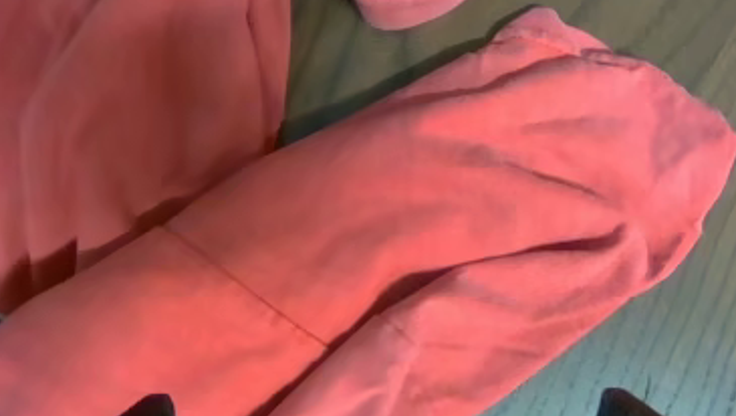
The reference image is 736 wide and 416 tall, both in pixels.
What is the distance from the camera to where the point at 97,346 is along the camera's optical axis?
0.644 feet

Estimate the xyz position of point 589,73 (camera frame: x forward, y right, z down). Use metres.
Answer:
(0.235, 0.081, -0.049)

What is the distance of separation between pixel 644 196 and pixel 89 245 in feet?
0.669

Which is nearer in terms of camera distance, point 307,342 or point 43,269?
point 307,342

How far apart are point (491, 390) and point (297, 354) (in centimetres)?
6.9

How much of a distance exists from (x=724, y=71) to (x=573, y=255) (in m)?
0.097

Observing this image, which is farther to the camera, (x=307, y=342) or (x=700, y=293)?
(x=700, y=293)

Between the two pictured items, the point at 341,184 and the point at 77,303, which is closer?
the point at 77,303

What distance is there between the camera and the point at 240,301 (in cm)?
21.2

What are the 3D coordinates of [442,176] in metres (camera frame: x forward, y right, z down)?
(0.226, 0.026, -0.011)

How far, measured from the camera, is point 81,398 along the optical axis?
0.192 meters

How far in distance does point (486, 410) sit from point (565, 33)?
0.472 feet

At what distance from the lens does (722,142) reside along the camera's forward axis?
23.8cm

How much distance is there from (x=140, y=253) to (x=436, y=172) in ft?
0.333

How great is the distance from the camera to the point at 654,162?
0.776ft

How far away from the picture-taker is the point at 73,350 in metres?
0.195

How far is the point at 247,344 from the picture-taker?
20.9cm

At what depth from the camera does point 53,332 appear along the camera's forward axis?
0.649 feet

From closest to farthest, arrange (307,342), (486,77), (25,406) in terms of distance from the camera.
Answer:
(25,406) → (307,342) → (486,77)

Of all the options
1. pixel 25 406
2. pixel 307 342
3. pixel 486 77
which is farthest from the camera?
pixel 486 77

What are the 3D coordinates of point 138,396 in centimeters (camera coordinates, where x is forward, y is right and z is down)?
(19.4, -6.7, 5.5)

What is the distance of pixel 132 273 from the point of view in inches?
8.09

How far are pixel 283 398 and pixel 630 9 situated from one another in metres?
0.193
